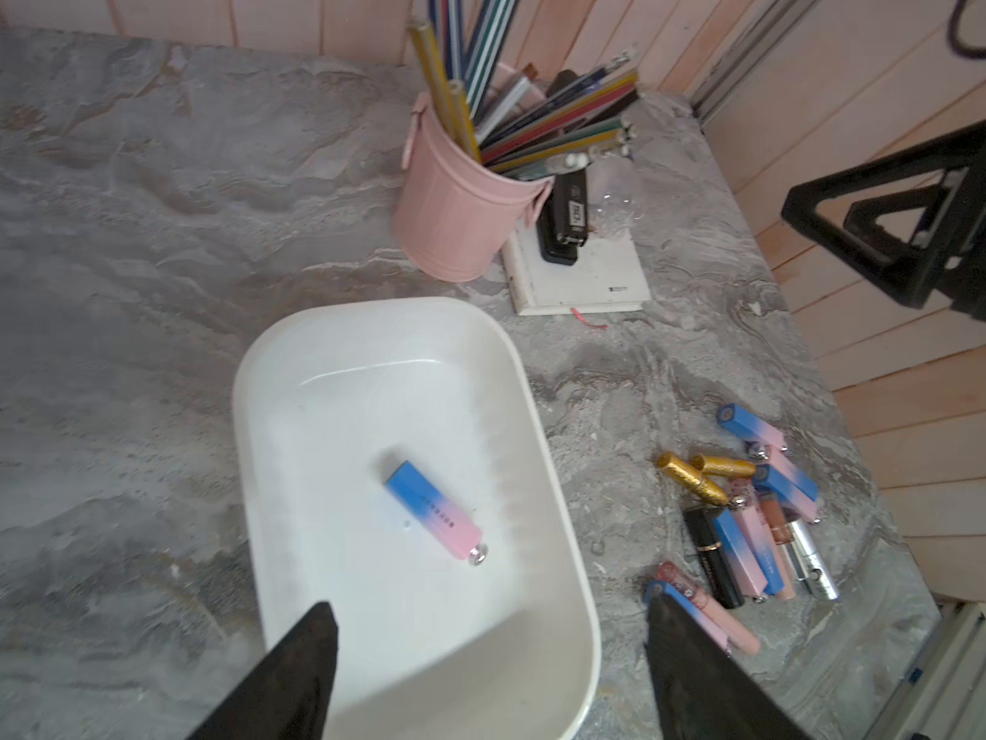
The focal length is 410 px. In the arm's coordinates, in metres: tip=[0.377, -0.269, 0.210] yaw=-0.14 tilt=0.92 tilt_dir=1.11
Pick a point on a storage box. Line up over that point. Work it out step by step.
Storage box: at (246, 449)
Spot straight below the gripper: (375, 579)
Error right in the image ≈ -0.075 m
Error up in the image ≈ 0.056 m
Image right, in the arm's axes = (cos(yaw), sin(yaw)) = (cos(-0.14), sin(-0.14)) = (0.990, -0.140)
Image up, in the arm's axes = (-sin(yaw), cos(yaw)) = (0.140, 0.990)
Move = error right · image right + error up · image up = -0.075 · (0.990, -0.140) + 0.056 · (0.140, 0.990) = (-0.066, 0.066) m
New position = tip + move = (0.377, -0.269) + (-0.066, 0.066) = (0.311, -0.203) m
Length of the move = √((-0.066)² + 0.066²) = 0.093 m
Lined up to begin with (within 0.02 m)? 0.093 ≥ 0.02, so no
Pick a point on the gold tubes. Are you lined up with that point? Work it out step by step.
Gold tubes: at (697, 476)
Spot straight below the gripper: (375, 579)
Error right in the image ≈ 0.271 m
Error up in the image ≈ 0.075 m
Image right, in the arm's axes = (cos(yaw), sin(yaw)) = (cos(-0.14), sin(-0.14)) = (0.990, -0.140)
Image up, in the arm's axes = (-sin(yaw), cos(yaw)) = (0.140, 0.990)
Move = error right · image right + error up · image up = 0.271 · (0.990, -0.140) + 0.075 · (0.140, 0.990) = (0.279, 0.036) m
New position = tip + move = (0.377, -0.269) + (0.279, 0.036) = (0.656, -0.233) m
Length of the move = √(0.279² + 0.036²) = 0.281 m
Lined up (within 0.02 m)? 0.281 ≥ 0.02, so no
